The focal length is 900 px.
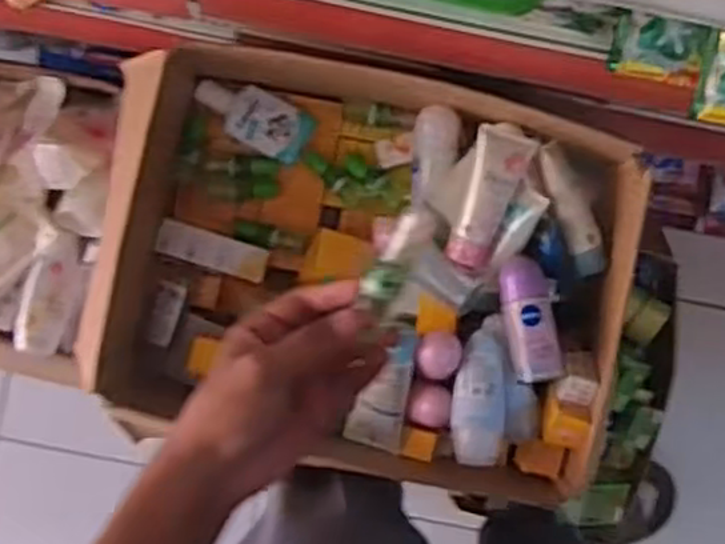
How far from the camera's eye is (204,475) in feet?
1.482

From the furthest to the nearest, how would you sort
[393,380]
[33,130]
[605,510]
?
[605,510] → [33,130] → [393,380]

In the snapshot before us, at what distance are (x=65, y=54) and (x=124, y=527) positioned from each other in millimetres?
889

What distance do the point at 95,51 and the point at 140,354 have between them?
523 mm

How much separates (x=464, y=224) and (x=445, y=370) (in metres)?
0.125

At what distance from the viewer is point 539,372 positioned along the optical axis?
750mm

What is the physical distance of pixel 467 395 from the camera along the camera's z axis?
0.751 metres

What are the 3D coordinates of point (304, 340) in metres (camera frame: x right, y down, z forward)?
(-0.030, 0.036, 0.470)

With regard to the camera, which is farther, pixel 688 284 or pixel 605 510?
pixel 688 284

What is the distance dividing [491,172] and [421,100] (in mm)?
89

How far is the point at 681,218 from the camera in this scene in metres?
1.215

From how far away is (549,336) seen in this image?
2.469 feet

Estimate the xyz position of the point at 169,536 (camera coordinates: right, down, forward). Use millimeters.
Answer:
(-94, 129, 445)

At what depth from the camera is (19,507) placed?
1424 millimetres

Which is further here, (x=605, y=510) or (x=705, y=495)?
(x=705, y=495)

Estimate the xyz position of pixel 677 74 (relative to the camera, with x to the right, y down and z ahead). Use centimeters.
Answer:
(22.9, -14.4, 64.9)

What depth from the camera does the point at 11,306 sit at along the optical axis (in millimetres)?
1014

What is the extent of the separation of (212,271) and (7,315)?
0.974 feet

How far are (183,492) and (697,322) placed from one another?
117.1 centimetres

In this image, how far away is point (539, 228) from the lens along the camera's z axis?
0.774 m

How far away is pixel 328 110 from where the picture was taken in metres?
0.860

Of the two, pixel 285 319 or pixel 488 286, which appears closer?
pixel 285 319

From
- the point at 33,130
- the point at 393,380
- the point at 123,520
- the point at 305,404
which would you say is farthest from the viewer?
the point at 33,130
